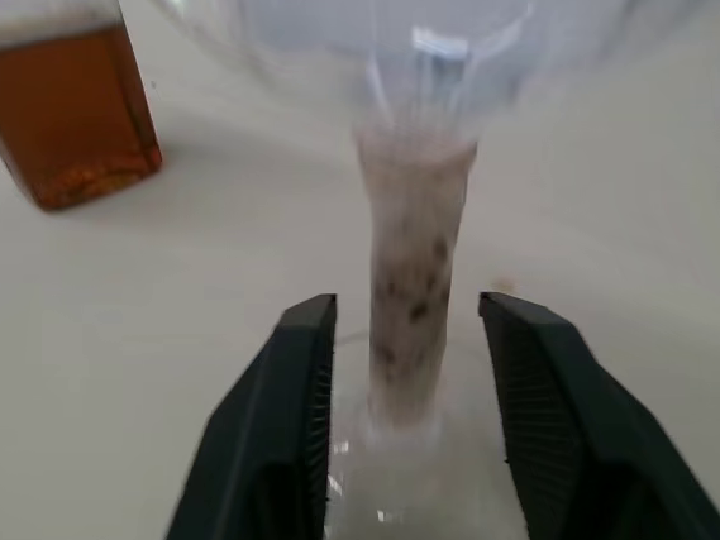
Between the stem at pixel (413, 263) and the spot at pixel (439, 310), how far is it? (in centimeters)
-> 1.1 centimeters
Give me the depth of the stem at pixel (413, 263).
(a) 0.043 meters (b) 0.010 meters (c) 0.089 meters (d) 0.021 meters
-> (c)
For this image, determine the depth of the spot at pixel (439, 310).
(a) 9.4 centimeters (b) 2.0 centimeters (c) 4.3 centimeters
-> (a)
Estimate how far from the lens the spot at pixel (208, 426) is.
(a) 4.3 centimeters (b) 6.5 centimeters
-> (b)
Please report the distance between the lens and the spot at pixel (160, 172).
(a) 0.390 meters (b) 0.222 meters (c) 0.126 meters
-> (b)
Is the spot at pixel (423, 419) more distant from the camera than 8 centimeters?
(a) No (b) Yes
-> (b)
